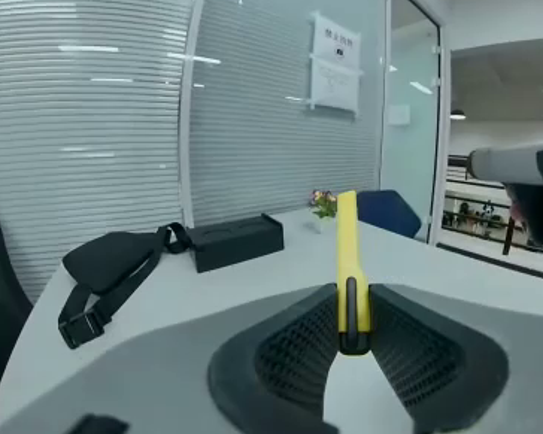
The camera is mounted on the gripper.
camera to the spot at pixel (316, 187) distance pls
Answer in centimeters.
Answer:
The depth is 107.8cm.
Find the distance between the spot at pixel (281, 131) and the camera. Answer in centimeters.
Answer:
Around 92.6cm.
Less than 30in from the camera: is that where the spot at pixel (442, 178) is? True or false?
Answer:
False.
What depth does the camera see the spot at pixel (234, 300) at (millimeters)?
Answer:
I'd say 468mm.
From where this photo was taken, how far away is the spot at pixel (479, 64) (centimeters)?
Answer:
Its depth is about 237.2cm.
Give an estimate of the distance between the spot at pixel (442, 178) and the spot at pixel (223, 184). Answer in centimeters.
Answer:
Roughly 190.9cm.
